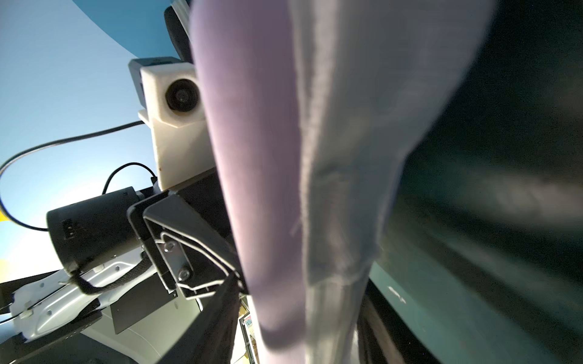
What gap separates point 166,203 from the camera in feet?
0.429

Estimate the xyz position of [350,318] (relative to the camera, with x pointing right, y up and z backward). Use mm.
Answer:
(21, -46, -70)

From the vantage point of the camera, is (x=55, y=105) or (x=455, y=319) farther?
(x=55, y=105)

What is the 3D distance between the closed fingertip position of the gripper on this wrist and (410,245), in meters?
0.059

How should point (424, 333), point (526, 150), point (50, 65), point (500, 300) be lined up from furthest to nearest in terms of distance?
1. point (50, 65)
2. point (424, 333)
3. point (500, 300)
4. point (526, 150)

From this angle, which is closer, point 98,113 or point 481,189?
point 481,189

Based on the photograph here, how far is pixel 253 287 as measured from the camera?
75 millimetres

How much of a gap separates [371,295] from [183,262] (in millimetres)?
115

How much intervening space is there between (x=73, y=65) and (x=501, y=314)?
79.0 cm

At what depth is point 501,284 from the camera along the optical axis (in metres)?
0.064

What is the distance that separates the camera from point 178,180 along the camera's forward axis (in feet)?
0.506

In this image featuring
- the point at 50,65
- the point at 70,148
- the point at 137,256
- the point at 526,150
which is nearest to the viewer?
the point at 526,150

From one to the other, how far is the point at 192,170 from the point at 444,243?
0.523ft

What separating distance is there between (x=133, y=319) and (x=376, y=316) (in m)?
1.213

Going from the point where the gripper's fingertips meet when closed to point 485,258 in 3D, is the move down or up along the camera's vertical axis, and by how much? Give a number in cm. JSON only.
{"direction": "up", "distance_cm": 2.6}

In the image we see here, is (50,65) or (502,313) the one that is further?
(50,65)

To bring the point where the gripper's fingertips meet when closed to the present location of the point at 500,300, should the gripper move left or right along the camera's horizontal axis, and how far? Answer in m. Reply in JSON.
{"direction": "right", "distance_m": 0.068}

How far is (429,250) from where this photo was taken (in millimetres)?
84

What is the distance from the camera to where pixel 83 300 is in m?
0.297

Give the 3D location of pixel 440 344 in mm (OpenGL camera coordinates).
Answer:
(79, -83, -107)

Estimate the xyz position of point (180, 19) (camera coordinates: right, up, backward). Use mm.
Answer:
(-121, 161, -224)

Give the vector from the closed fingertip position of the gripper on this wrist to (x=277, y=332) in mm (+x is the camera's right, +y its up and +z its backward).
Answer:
(-5, -6, 15)

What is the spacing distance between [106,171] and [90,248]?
583 millimetres

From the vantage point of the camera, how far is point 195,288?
12.6 cm

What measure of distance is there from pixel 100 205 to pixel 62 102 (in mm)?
559

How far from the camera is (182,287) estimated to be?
0.425 feet

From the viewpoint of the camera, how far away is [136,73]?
126mm
